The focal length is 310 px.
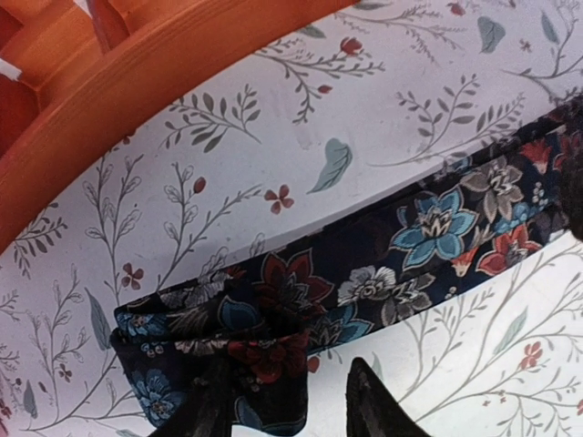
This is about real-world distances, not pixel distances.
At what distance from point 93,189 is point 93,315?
6.9 centimetres

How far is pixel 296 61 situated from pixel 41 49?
166mm

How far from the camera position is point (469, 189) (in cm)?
11.6

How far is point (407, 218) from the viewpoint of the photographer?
0.118m

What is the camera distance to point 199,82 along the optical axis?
146mm

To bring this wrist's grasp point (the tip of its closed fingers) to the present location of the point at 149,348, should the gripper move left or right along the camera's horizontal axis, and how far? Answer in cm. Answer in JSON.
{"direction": "left", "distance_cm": 4.8}

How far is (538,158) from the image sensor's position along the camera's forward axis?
114 millimetres

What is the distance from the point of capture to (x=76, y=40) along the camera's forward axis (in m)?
0.150

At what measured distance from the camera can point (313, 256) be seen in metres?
0.121

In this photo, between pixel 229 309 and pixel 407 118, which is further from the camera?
pixel 407 118

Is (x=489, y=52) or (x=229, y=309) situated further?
(x=489, y=52)

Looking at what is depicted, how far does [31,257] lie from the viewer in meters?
0.149

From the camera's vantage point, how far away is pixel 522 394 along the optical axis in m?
0.112

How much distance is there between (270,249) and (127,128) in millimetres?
98

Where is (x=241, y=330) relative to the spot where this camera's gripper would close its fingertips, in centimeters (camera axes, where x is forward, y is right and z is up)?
(0.1, -1.5, 1.5)

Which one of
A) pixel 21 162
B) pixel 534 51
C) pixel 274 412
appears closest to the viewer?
pixel 274 412

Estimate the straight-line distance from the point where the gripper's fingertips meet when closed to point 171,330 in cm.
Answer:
4.2

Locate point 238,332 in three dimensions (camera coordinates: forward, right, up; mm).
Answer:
(93, -16, -38)

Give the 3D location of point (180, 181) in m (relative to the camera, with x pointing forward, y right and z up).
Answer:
(0.143, -0.052, 0.016)

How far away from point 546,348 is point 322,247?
5.34 inches

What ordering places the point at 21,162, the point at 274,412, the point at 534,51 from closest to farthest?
the point at 274,412 < the point at 21,162 < the point at 534,51

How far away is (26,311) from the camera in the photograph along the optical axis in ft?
0.479

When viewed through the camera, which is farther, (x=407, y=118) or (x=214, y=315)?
(x=407, y=118)

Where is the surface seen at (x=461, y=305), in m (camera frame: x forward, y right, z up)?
(0.123, 0.079, -0.042)

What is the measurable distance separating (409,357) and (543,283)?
81 mm

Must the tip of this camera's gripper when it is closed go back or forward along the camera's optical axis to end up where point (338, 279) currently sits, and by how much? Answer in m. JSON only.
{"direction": "forward", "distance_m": 0.025}

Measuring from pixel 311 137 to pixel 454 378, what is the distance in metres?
0.133
